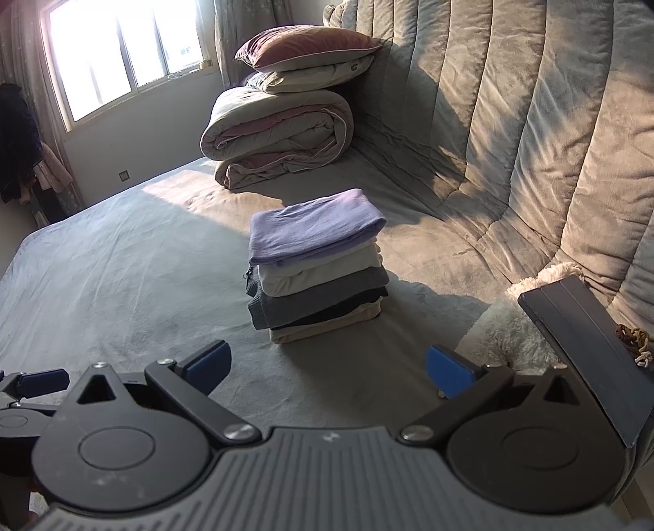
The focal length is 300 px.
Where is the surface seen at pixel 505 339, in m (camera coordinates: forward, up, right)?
(0.338, -0.087, 0.227)

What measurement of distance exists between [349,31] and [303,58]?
0.200m

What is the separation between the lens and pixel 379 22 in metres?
0.734

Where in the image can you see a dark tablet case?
(589, 351)

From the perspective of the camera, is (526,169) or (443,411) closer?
(443,411)

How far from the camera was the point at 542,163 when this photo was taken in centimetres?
40.7

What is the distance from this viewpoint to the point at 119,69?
1627mm

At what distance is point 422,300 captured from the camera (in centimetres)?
49.4

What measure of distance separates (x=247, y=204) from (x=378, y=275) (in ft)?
1.892

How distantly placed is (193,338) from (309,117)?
2.461ft

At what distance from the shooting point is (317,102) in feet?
2.855

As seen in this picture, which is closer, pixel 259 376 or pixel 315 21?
pixel 259 376

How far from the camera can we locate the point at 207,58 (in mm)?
1799

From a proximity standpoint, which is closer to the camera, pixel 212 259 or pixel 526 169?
pixel 526 169

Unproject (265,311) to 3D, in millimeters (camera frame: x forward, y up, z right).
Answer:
(423, -56, -90)

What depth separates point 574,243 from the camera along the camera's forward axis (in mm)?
377

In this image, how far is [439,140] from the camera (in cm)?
64.2

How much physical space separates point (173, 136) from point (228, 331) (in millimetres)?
2243
